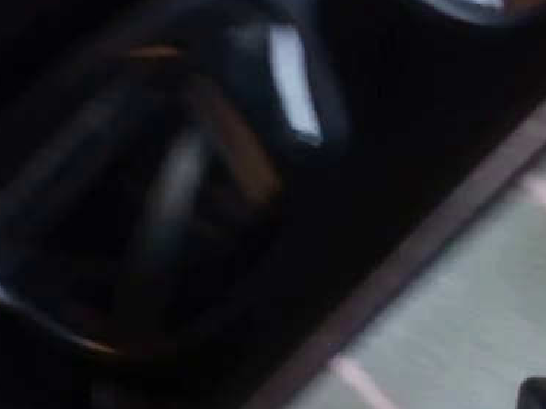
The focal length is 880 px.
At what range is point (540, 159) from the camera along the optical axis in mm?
159

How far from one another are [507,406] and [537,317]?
0.64 inches

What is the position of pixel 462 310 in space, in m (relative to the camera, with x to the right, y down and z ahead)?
(0.032, 0.018, 0.150)

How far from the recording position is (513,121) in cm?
12.9

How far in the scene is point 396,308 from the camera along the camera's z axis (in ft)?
0.489

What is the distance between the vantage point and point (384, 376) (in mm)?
146

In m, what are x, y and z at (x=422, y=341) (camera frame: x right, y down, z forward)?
(0.025, 0.023, 0.148)

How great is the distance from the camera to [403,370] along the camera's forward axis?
146mm

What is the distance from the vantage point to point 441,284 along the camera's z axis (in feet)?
0.495

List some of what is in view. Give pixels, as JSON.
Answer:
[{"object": "dark lens", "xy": [120, 197]}]

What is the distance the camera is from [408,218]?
12.5 cm

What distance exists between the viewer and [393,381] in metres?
0.146
